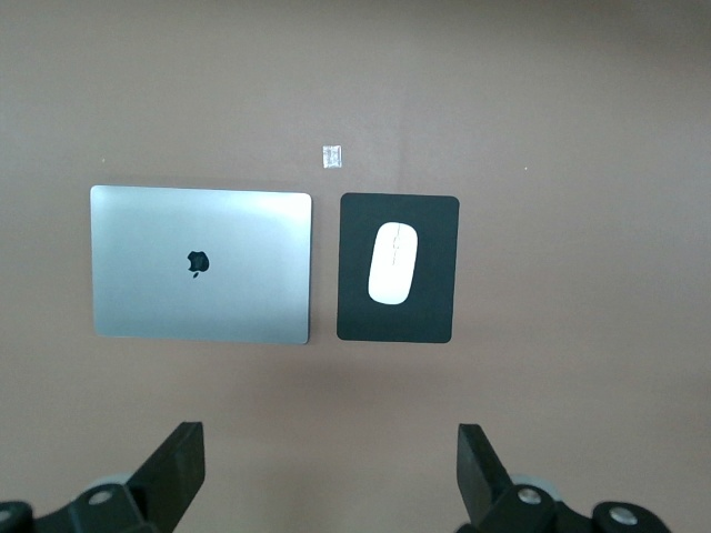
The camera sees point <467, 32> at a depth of 56.7 centimetres.
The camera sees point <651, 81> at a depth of 57.3 centimetres.
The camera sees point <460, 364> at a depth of 62.1 centimetres.
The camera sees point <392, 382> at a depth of 62.5 centimetres.
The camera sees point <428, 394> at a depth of 62.7 centimetres.
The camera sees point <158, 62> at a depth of 57.4 centimetres.
